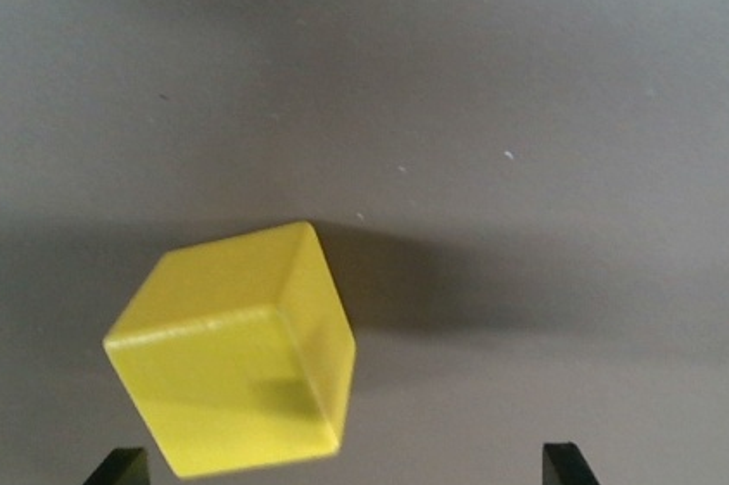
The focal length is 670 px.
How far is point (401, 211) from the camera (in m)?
0.206
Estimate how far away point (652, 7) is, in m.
0.176
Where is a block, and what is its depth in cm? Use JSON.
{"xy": [232, 351], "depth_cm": 17.3}
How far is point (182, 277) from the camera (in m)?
0.195
